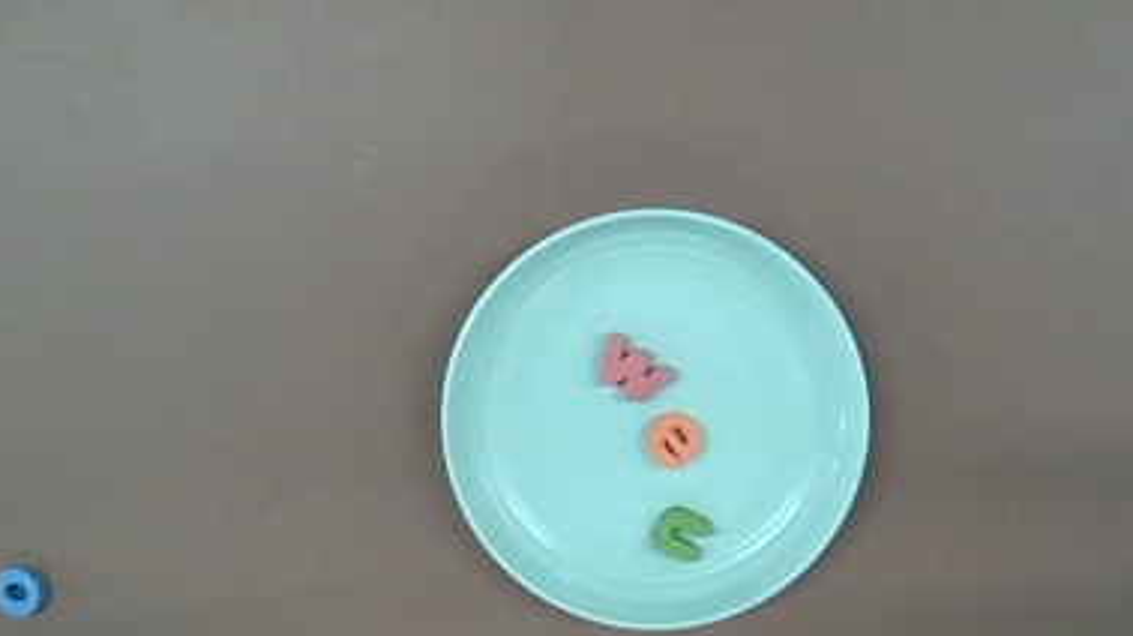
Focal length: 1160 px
Range to the blue plate (m)? Answer in JSON. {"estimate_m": 0.566}
Is the blue plate small enough across to fit a 0.091 metres opening? Answer in JSON. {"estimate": false}
